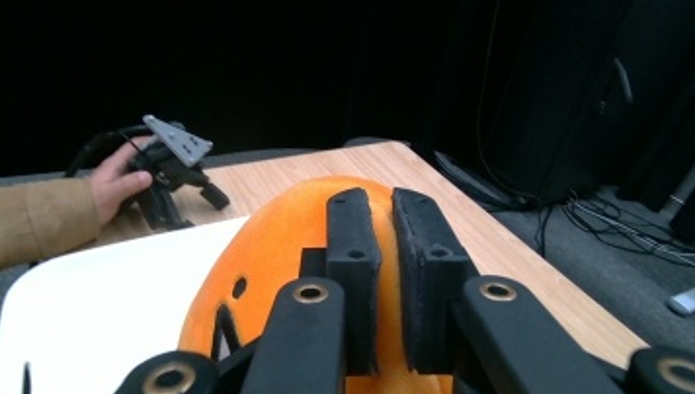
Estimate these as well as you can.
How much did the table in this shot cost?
I can't tell the table's price from a photo.
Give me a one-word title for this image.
Gripper
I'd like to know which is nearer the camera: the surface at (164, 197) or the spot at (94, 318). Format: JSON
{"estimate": "spot at (94, 318)"}
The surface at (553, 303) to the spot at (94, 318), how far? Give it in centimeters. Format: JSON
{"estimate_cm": 52}
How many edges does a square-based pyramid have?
Eight edges
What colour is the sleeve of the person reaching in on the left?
The sleeve is tan.
